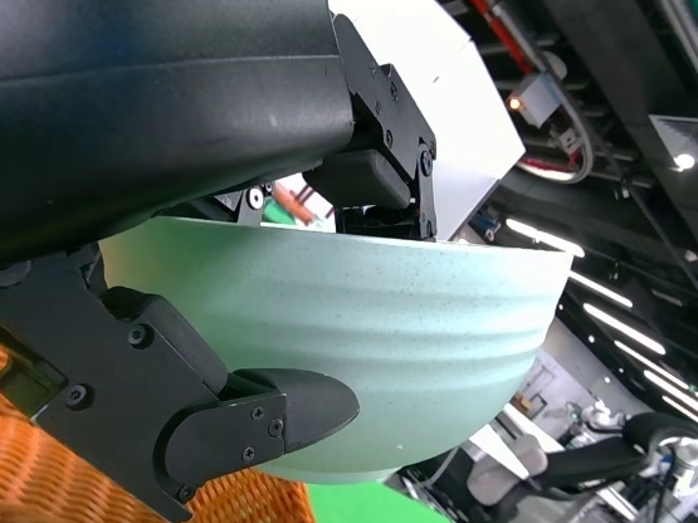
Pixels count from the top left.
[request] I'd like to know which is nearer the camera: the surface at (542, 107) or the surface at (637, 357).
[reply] The surface at (542, 107).
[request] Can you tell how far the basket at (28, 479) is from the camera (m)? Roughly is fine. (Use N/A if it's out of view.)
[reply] 0.3 m.
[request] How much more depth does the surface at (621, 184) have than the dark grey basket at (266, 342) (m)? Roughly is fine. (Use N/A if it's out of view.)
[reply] N/A
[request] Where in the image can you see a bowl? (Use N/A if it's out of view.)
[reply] (381, 342)
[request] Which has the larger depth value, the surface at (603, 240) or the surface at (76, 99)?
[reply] The surface at (603, 240).
